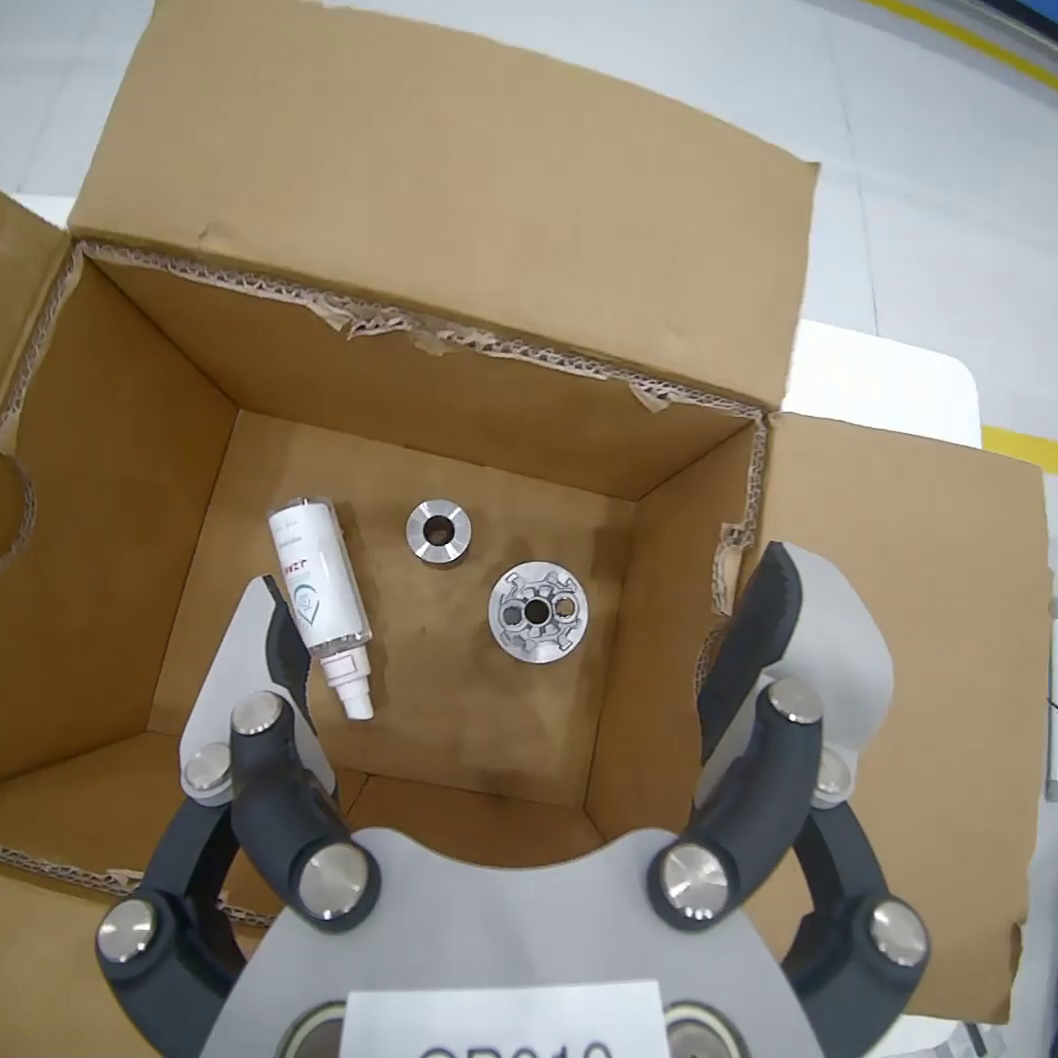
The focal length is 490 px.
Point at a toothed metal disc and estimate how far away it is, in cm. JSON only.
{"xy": [540, 611], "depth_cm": 33.1}
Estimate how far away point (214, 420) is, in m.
0.322
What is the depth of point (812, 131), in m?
1.268
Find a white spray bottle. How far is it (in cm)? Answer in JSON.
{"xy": [320, 590], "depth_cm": 29.7}
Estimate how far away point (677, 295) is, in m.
0.223
